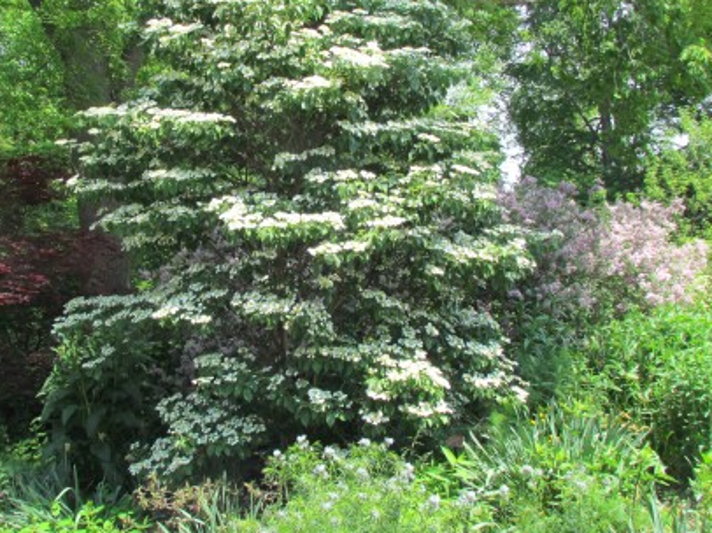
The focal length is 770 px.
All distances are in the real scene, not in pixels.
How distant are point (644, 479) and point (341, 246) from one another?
6.61 ft

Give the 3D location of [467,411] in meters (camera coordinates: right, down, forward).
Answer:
(0.74, 0.97, 5.28)

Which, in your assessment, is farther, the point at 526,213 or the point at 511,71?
the point at 511,71

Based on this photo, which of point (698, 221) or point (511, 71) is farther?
point (511, 71)

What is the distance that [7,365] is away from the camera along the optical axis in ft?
20.8

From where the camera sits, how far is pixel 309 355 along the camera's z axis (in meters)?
4.43

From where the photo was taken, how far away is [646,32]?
8787 mm

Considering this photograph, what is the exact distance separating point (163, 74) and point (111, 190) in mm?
879

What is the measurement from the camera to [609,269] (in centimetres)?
713

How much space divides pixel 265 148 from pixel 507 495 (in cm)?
270

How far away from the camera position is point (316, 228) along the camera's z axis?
422 centimetres

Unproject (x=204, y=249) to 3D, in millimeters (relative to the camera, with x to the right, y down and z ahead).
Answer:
(-1062, -117, 5291)

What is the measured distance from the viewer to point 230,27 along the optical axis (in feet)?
15.9

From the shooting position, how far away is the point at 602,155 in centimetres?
2433

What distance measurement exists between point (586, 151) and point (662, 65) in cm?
1643

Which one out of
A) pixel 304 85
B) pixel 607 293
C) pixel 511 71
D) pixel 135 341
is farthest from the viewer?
pixel 511 71

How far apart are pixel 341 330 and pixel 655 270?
12.5ft

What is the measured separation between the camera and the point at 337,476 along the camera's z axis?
4029 mm

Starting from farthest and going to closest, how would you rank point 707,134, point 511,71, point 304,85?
point 511,71 → point 707,134 → point 304,85

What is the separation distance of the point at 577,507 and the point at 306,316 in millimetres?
1720

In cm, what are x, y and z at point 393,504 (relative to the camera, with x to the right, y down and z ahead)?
(15, 100, 331)

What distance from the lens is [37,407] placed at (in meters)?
6.50
